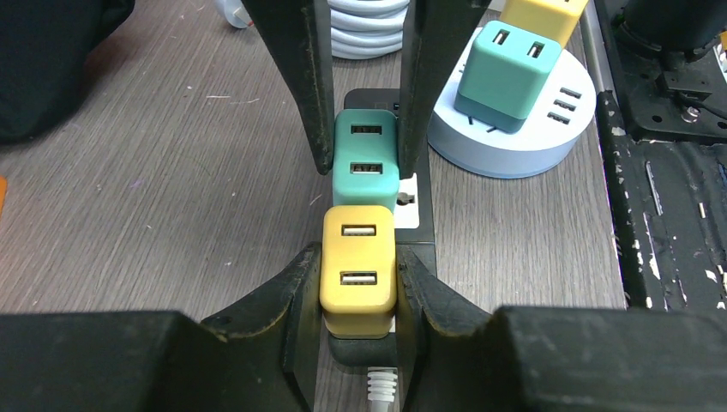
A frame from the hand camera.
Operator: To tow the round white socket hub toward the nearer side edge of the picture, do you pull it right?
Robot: yes
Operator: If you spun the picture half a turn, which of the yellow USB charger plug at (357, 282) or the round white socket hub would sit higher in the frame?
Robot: the yellow USB charger plug
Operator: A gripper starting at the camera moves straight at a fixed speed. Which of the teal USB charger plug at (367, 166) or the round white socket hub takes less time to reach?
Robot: the teal USB charger plug
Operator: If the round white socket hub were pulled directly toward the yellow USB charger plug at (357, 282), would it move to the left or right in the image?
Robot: left
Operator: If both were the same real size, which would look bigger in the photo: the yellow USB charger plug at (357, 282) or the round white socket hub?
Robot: the yellow USB charger plug
